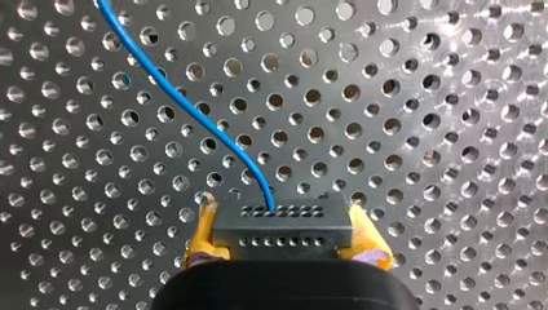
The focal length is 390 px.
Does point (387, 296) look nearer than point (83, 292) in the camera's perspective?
Yes

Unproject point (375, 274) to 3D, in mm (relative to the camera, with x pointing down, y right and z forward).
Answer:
(24, 22, 88)

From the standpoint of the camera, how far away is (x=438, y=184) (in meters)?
0.216

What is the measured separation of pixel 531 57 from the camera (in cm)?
19.5

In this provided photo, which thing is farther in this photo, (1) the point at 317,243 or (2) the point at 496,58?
(2) the point at 496,58

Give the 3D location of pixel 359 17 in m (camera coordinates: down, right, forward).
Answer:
(-0.074, 0.042, 0.193)

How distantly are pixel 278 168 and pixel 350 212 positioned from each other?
8.7cm

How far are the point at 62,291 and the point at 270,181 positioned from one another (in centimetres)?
15.4

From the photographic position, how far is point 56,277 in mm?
247

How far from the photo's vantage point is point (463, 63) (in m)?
0.197

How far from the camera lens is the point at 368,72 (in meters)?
0.204

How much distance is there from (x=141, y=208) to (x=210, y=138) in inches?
2.35

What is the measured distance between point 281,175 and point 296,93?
4.7 cm

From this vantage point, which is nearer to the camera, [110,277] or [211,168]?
[211,168]

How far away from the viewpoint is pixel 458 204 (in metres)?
0.220

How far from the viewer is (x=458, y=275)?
0.232 m

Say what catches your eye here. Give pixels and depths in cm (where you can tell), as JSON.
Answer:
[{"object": "connector", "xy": [284, 234], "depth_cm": 12.1}, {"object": "blue cable", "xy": [188, 110]}]

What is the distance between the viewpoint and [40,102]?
21.4 cm
